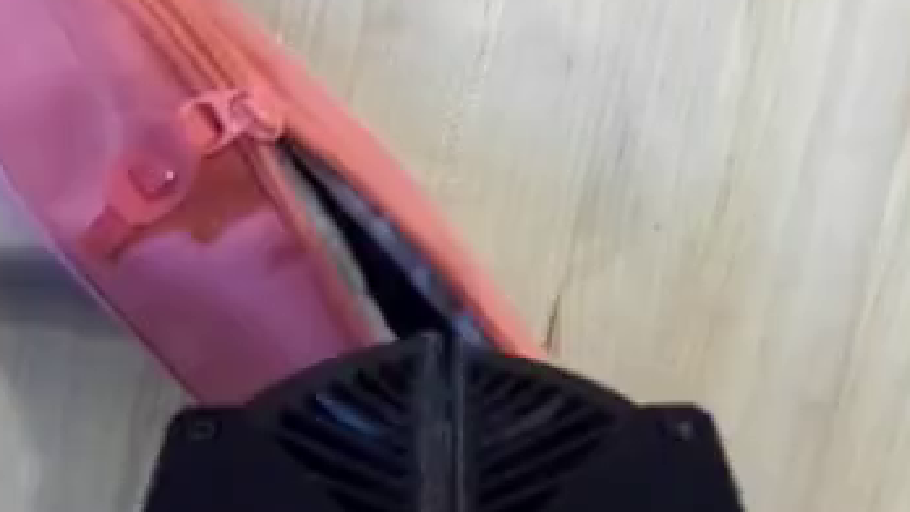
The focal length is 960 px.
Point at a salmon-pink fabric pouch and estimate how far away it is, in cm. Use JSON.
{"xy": [239, 218], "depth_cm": 22.2}
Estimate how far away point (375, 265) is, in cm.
23.0
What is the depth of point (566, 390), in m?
0.166
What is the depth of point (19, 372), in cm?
28.5
